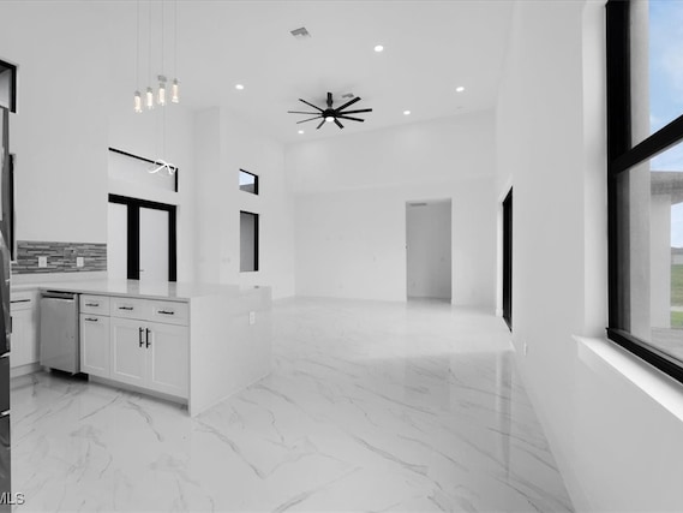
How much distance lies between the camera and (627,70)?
4.77ft

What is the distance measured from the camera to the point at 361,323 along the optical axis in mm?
5835

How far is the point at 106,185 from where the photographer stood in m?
4.30

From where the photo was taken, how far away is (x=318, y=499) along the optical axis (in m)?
1.65

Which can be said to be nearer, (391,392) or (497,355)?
(391,392)

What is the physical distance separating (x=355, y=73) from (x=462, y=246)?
14.0ft

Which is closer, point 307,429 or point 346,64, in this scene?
point 307,429

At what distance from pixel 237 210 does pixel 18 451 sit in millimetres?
5465

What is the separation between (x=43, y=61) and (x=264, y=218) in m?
4.99

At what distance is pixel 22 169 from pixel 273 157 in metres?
5.59

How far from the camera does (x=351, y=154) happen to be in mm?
8504

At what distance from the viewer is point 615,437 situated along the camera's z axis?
124 cm

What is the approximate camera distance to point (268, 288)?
3184 mm

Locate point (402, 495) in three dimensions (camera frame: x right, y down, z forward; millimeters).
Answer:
(285, 1130, 1694)

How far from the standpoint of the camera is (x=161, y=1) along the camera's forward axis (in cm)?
391

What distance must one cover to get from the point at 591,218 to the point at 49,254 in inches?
186

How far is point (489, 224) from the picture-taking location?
7693 millimetres

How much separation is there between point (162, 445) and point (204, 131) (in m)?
6.13

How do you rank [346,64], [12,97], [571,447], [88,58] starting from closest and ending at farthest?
[571,447], [12,97], [88,58], [346,64]

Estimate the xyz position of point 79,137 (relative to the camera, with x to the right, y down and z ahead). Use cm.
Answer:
(-305, -138, 399)

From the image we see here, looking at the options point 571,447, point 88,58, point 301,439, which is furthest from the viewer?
point 88,58

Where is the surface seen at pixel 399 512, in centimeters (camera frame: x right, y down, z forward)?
(25, 113, 159)
